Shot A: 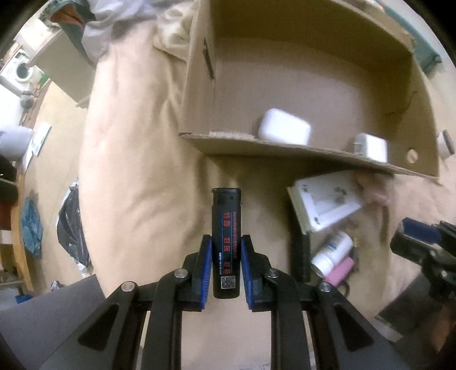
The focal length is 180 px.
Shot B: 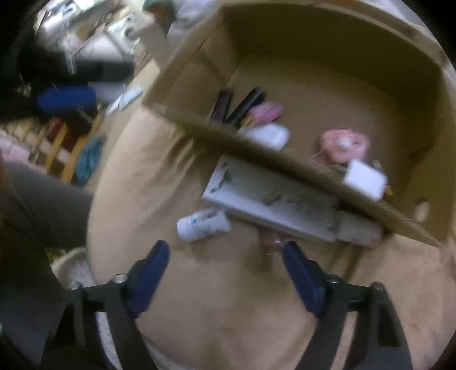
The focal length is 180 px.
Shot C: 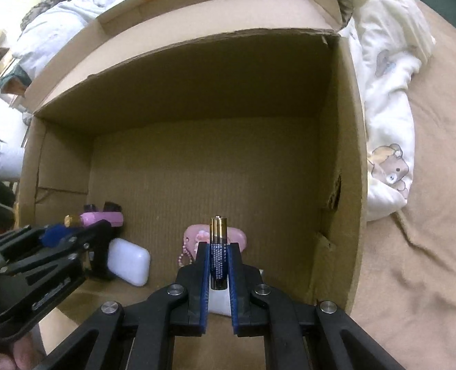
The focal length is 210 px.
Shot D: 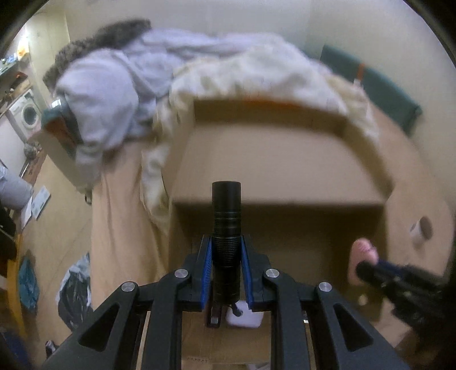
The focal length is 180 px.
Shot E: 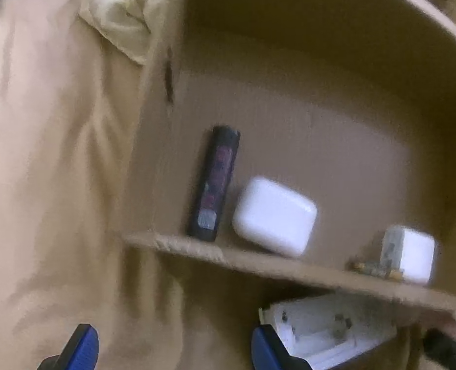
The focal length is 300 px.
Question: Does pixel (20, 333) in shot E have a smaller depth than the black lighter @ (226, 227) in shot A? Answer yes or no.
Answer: No

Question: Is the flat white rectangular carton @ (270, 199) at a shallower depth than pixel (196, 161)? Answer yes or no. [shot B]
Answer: Yes

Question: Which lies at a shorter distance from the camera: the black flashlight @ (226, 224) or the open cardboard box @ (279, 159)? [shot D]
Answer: The black flashlight

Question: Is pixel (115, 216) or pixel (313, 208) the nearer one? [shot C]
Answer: Pixel (313, 208)

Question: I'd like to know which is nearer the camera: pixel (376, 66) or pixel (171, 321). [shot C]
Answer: Pixel (171, 321)

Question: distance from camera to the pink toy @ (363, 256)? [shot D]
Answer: Roughly 12.5cm

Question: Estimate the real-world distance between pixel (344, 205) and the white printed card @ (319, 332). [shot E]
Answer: Roughly 10.2cm

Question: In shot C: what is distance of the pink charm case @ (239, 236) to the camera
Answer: Roughly 16.4cm

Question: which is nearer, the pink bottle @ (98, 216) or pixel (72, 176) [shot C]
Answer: The pink bottle @ (98, 216)

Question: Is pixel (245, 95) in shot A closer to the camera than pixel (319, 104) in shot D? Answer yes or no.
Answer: Yes

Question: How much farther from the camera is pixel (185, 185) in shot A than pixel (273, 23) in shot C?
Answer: 9.1cm

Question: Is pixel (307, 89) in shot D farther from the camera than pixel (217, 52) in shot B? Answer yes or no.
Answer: Yes

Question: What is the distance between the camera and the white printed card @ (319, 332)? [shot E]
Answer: Roughly 15.2cm

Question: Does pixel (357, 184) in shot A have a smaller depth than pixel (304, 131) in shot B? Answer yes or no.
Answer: Yes

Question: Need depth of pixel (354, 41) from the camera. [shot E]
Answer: Roughly 20.5cm

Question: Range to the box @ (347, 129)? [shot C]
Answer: Roughly 7.7cm

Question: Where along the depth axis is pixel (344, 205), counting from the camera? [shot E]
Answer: Roughly 22.0cm

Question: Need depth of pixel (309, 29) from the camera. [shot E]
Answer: Roughly 20.8cm

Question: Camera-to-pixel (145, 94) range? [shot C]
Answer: Roughly 14.3cm

